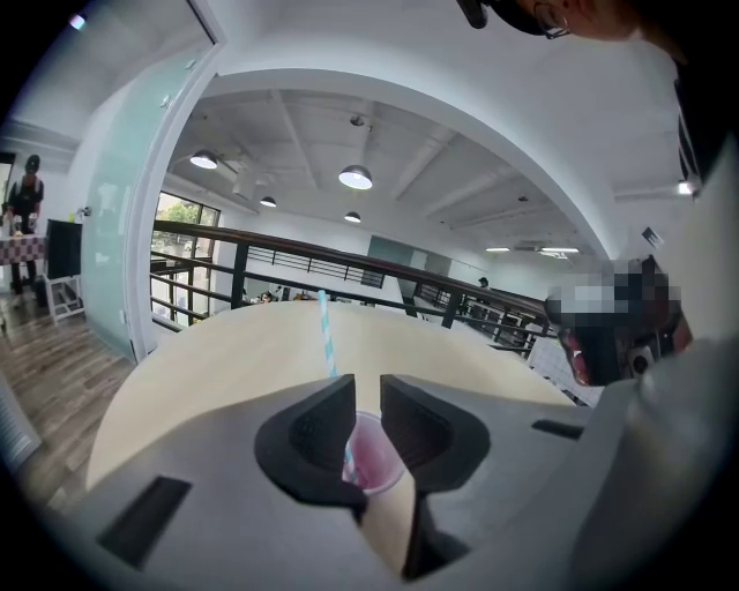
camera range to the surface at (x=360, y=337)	0.5 metres
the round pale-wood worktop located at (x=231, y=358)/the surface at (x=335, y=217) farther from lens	the surface at (x=335, y=217)
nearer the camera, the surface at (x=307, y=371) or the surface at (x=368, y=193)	the surface at (x=307, y=371)
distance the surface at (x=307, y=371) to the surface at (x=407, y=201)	6.7 metres
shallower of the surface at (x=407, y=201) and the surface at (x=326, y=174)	the surface at (x=326, y=174)
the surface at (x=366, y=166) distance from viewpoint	4.2 metres
